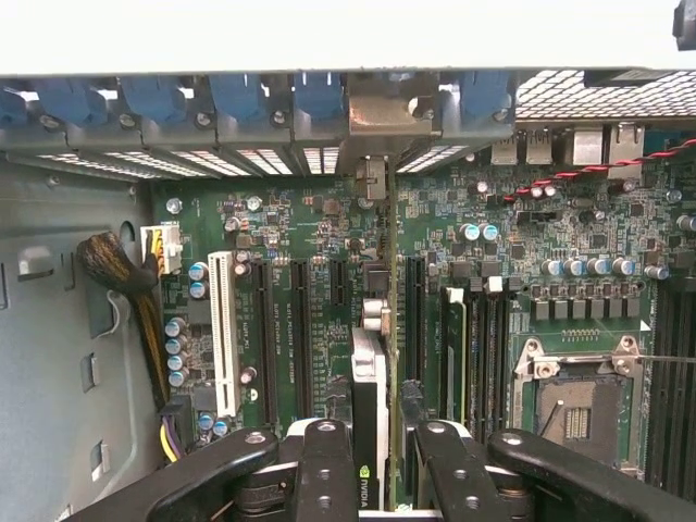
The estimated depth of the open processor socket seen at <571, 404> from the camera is 24.4 cm.
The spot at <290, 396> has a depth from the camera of 23.9 cm.
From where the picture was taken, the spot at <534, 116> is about 18.9 cm away.
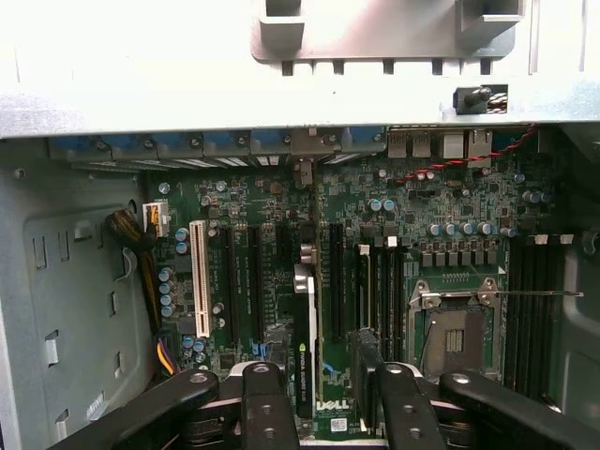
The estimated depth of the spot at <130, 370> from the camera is 24.3 cm.
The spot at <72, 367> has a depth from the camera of 17.6 cm.
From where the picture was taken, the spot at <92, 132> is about 12.2 cm away.
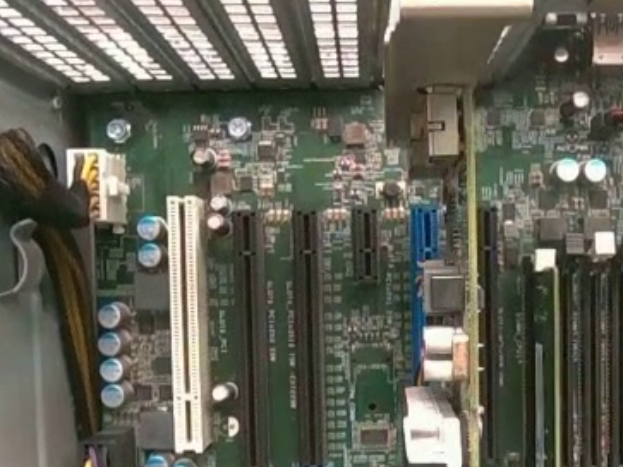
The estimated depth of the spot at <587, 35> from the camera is 22.7 cm.
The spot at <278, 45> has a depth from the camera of 19.8 cm.
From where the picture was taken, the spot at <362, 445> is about 23.5 cm away.
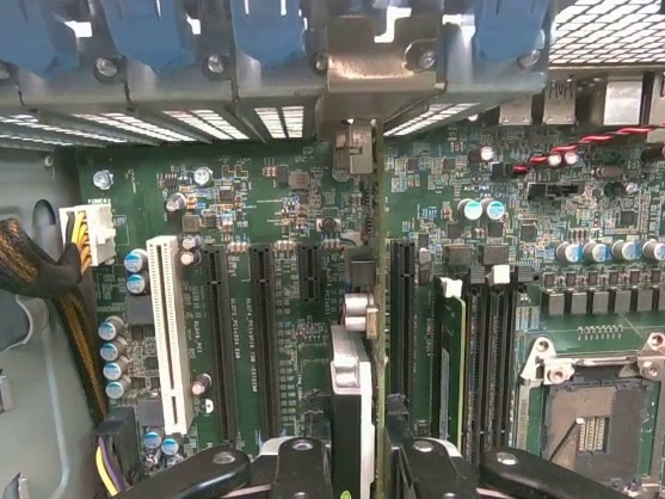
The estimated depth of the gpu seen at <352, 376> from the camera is 13.1 cm.
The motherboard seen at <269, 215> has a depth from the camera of 20.4 cm.
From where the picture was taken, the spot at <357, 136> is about 13.1 cm away.
